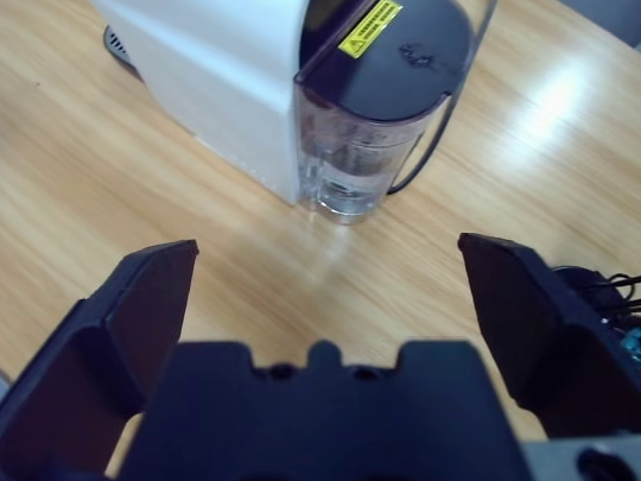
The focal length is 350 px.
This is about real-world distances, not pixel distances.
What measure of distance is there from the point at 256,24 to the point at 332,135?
0.220 ft

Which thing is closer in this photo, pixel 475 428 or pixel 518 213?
pixel 475 428

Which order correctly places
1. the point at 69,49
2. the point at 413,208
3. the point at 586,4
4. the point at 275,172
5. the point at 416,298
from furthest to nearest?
the point at 586,4 → the point at 69,49 → the point at 413,208 → the point at 416,298 → the point at 275,172

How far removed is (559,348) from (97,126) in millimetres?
423

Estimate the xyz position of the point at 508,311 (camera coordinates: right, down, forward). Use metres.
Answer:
(0.050, 0.019, 0.092)

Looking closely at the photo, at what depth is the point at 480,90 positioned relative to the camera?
39.8 cm

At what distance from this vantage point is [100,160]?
0.35 meters

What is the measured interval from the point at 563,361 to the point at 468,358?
0.04m

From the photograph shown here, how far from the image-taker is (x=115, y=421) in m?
0.08

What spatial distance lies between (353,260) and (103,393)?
0.892ft

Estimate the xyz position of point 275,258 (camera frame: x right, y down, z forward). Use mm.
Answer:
(-42, 17, 333)

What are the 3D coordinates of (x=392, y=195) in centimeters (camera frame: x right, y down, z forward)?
(7.2, -4.5, 35.7)

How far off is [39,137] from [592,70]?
61.1cm

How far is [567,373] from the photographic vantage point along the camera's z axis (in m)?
0.07

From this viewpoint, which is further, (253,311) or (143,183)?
(143,183)

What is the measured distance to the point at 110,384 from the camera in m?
0.08

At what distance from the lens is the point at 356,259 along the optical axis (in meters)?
0.34

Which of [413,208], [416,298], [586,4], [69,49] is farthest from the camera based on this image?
[586,4]

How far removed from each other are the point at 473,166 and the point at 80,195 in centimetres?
39.2

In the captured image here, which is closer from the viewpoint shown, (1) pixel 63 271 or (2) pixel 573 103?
(1) pixel 63 271

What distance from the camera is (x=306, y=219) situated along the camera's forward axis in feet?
1.13

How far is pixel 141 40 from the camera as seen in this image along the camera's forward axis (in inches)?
10.10

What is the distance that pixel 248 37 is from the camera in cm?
18.2
